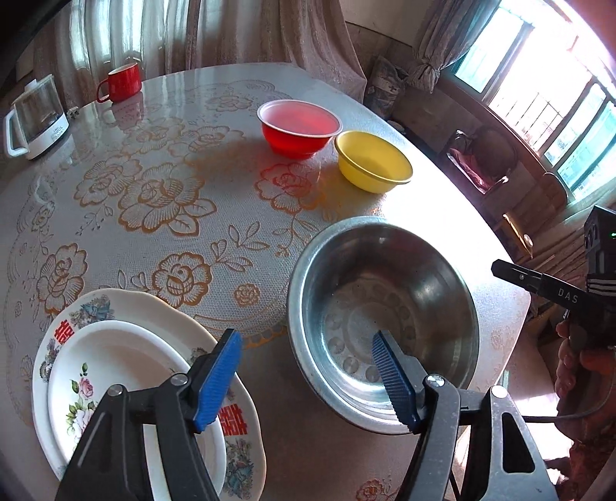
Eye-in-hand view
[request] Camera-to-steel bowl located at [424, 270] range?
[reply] 210 mm
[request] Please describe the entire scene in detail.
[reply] A table with a floral-patterned covering holds several pieces of tableware, including bowls, plates, a mug and a clear pitcher. Black gripper jaws with blue pads extend into the foreground, and a person's hand is visible near a black device at the right. Curtains and a bright window appear in the background.
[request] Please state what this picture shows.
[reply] The picture shows gripper jaws positioned over a patterned table set with various bowls, plates and drinkware in a room with a window.
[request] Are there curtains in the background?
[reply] Yes, there are curtains in the background.
